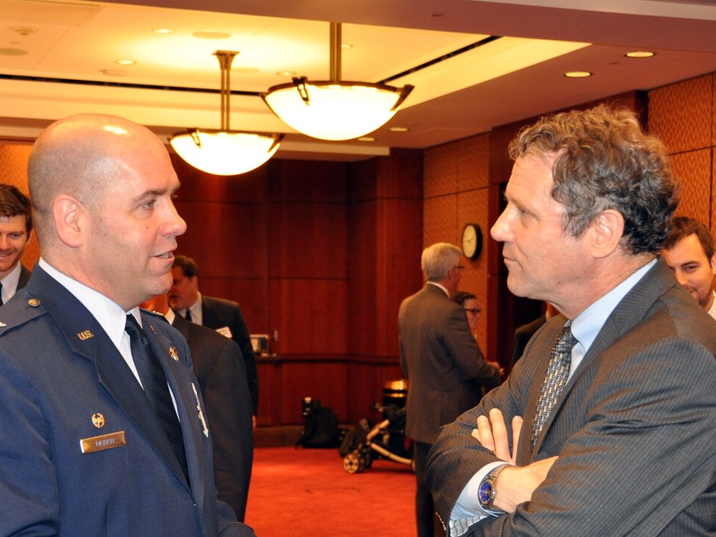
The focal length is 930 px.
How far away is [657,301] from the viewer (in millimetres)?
1814

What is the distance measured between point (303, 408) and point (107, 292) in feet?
30.5

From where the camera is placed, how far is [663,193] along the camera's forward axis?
1.87m

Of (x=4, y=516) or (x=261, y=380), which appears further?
(x=261, y=380)

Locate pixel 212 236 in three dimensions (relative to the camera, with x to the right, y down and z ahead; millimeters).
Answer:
(-1738, -379, 11115)

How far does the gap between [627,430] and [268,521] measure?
231 inches

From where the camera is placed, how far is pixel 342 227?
11.5m

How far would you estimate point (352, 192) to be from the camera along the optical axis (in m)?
11.5

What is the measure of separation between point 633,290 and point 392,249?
29.2 ft

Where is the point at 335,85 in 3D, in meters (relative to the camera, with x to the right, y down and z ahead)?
(-0.13, -1.05, 5.34)

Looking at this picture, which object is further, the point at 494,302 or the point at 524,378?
the point at 494,302

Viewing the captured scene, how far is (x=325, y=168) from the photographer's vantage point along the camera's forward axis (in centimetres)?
1145

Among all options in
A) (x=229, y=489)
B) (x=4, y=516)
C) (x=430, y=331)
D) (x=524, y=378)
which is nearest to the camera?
(x=4, y=516)

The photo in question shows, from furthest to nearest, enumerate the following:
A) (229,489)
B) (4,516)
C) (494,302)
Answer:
1. (494,302)
2. (229,489)
3. (4,516)

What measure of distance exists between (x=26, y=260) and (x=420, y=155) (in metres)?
4.57

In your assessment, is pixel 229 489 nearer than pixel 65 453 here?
No

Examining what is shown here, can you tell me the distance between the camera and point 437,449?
7.00ft

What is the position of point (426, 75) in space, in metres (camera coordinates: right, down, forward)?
(0.58, -1.63, 7.88)

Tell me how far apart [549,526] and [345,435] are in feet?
28.2

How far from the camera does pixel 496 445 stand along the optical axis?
2057mm

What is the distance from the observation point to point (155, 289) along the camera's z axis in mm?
1898

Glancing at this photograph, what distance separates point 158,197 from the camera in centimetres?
190

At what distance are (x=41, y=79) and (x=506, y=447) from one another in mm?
7512
